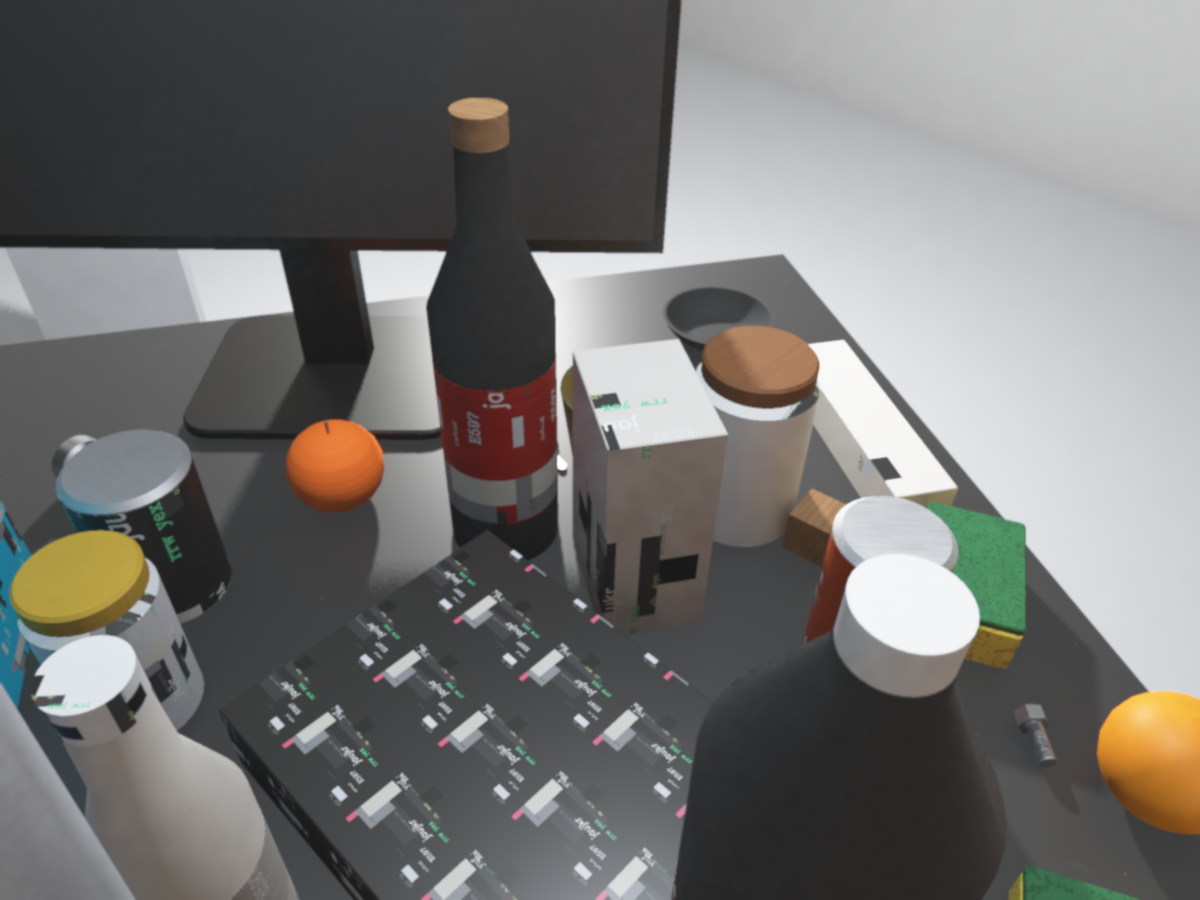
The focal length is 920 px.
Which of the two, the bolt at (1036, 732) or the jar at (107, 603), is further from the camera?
bolt
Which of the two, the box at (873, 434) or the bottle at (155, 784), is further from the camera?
box
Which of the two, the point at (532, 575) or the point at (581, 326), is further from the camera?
point at (581, 326)
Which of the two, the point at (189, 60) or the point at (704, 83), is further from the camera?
point at (704, 83)
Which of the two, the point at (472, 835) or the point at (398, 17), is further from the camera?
point at (398, 17)
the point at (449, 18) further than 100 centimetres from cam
no
